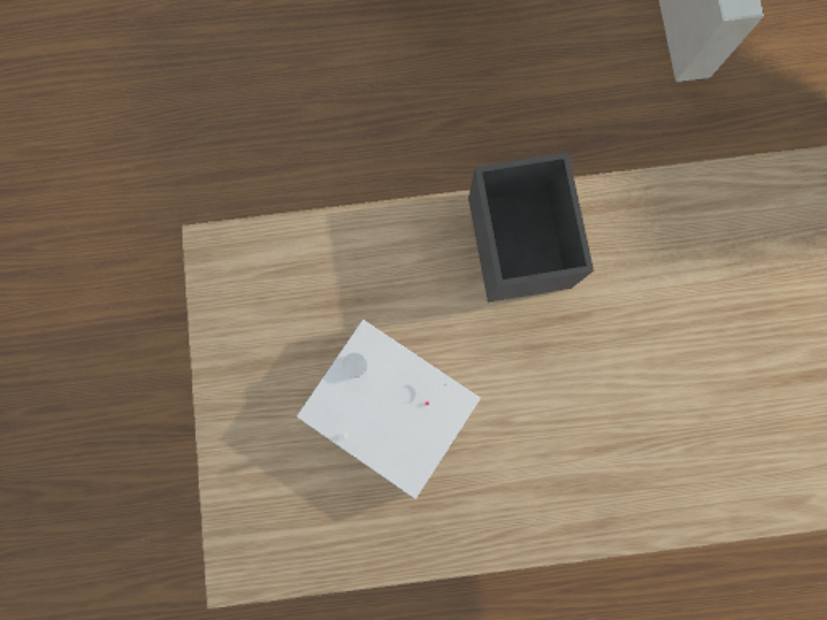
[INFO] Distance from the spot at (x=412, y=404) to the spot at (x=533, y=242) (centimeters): 30 centimeters
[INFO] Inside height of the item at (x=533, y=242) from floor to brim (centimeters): 11 centimeters
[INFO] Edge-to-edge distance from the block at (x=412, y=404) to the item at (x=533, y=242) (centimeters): 13 centimeters
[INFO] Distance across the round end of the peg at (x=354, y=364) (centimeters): 3 centimeters
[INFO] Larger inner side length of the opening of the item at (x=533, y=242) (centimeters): 15 centimeters
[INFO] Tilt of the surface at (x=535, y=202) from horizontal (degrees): 0 deg
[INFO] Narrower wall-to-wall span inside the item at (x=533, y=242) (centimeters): 11 centimeters
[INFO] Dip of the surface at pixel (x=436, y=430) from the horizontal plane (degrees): 0 deg
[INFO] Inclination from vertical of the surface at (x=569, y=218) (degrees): 1 deg
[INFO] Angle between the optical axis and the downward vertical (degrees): 9 deg
